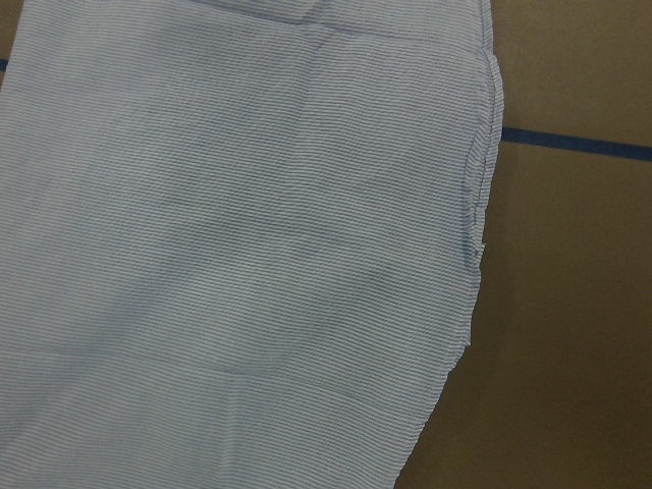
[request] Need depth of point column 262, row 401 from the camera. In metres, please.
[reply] 0.316 m
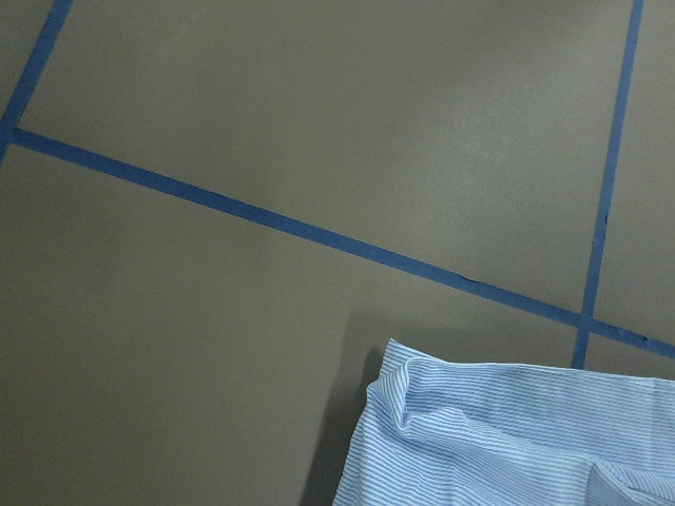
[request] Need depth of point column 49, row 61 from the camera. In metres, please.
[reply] 0.295 m
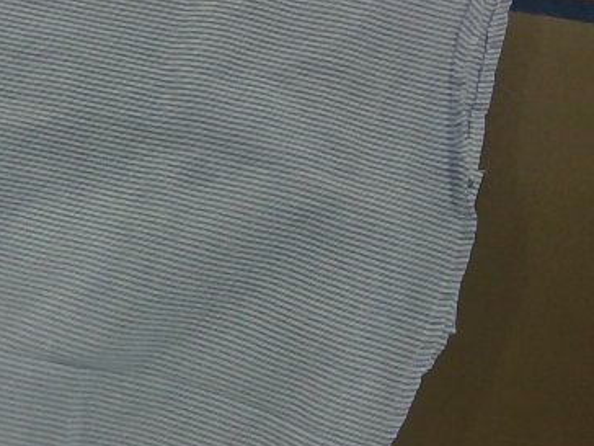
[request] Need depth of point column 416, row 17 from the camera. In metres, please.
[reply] 0.323 m
